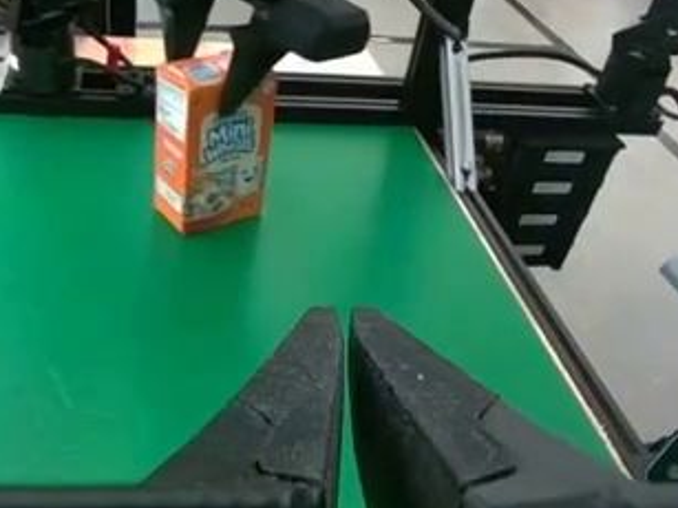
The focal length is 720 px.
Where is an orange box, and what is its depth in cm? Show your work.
Location: (213, 149)
Edges: (212, 229), (217, 57)
Apparent size = sqrt((217 - 212)**2 + (229 - 57)**2) = 172 px
Real size ~ 13.1 cm
Depth = focal length * real size / apparent size = 720 * 13.1 / 172 = 54.8 cm
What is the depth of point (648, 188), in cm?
233.0
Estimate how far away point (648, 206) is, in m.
2.242
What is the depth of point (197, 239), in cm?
53.2
